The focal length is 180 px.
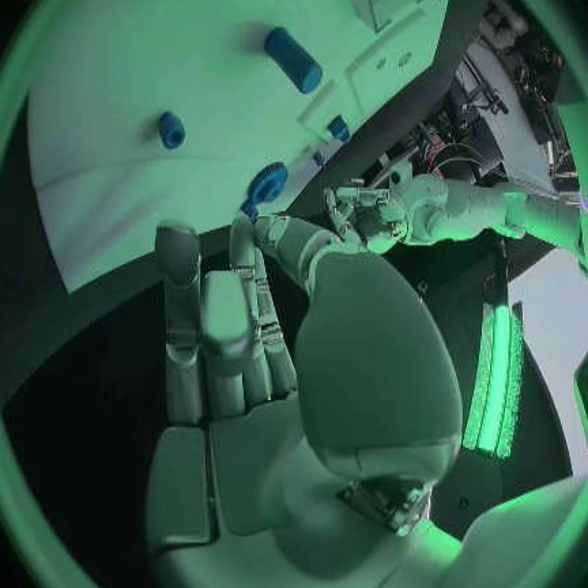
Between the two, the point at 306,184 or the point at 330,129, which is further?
the point at 306,184

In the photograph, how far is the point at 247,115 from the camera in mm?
115

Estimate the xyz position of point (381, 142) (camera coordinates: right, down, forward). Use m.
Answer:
(0.247, -0.347, 0.418)

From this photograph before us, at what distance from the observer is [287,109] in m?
0.138

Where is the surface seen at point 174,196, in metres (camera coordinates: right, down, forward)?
(-0.106, -0.068, 0.134)

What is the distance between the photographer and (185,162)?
0.370 ft

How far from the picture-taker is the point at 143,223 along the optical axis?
0.126 m

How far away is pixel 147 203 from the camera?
0.366ft

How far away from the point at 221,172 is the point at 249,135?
1.58 inches

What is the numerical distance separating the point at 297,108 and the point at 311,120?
0.033 meters

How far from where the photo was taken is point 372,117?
10.21 inches

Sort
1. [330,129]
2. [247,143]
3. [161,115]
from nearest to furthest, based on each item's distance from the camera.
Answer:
1. [161,115]
2. [247,143]
3. [330,129]

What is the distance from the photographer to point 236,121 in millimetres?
115

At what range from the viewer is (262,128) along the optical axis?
141 millimetres

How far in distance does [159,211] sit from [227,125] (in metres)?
0.083

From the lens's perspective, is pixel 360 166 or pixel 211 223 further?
pixel 360 166

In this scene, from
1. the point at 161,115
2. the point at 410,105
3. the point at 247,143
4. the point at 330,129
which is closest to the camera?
the point at 161,115

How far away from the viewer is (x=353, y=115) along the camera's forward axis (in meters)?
0.209

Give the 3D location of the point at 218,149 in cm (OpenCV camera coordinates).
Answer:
(-6.4, -9.6, 12.8)

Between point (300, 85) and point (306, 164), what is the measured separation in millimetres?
221

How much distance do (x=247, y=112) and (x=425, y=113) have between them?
0.619m

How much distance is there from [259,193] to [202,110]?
14.4cm

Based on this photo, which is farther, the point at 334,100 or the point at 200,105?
the point at 334,100
